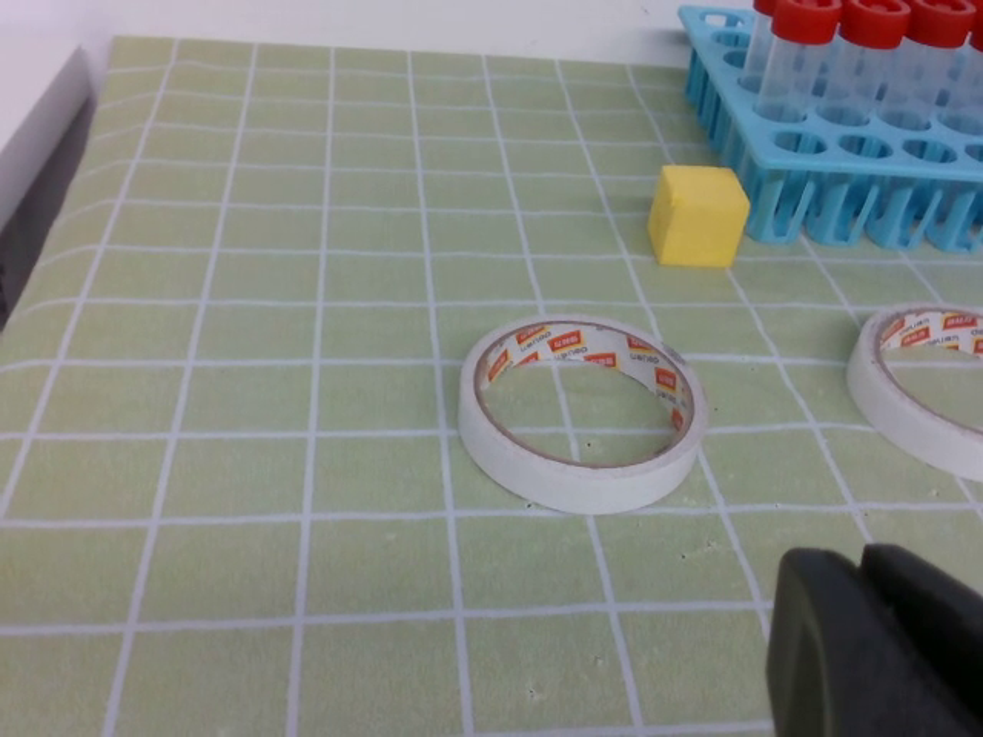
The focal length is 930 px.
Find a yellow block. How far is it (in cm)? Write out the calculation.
Location: (701, 208)
Opposite edges: (696, 266), (701, 168)
Size in the image = sqrt((701 - 696)^2 + (266 - 168)^2) = 98 px
Real size: about 5.1 cm
Depth = focal length * real size / size in the image = 930 * 5.1 / 98 = 48.4 cm
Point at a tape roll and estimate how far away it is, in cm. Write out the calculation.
Location: (555, 482)
Opposite edges: (460, 414), (707, 414)
Size in the image = 707 - 460 = 247 px
Real size: about 9.9 cm
Depth = focal length * real size / size in the image = 930 * 9.9 / 247 = 37.3 cm
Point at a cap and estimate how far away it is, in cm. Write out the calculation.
Location: (800, 23)
Opposite edges: (773, 23), (837, 23)
Size in the image = 837 - 773 = 64 px
Real size: about 3.1 cm
Depth = focal length * real size / size in the image = 930 * 3.1 / 64 = 45.0 cm
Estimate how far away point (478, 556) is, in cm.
33.0
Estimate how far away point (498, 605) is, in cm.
31.4
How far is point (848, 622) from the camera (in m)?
0.09
